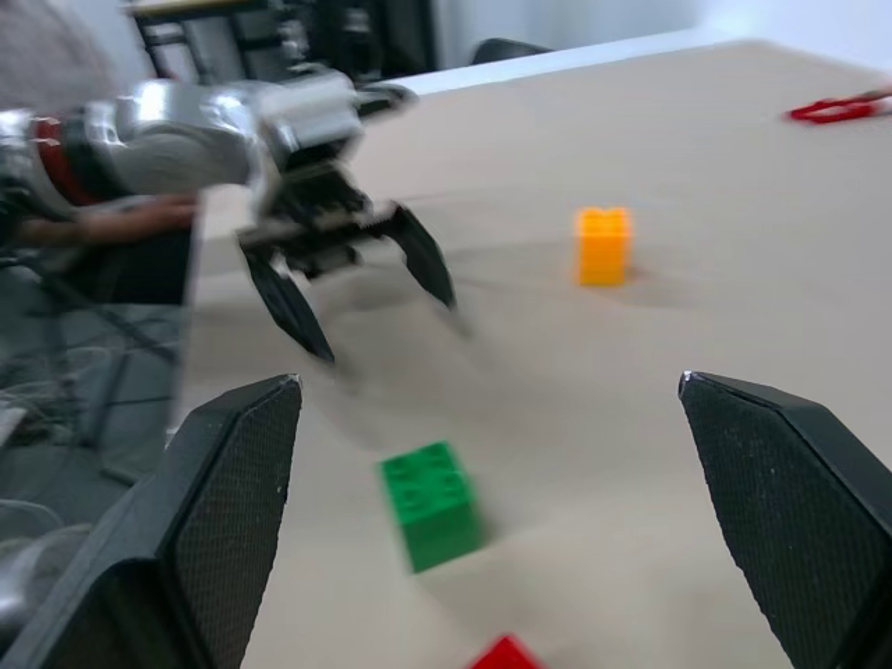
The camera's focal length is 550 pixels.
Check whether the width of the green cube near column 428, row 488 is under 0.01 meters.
no
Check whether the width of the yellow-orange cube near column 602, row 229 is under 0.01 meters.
no
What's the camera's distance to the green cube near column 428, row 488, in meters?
0.205 meters
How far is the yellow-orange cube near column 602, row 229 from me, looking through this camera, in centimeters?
33.8 centimeters
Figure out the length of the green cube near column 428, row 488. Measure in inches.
1.7 inches
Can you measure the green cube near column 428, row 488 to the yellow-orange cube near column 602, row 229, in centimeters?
20.9 centimeters
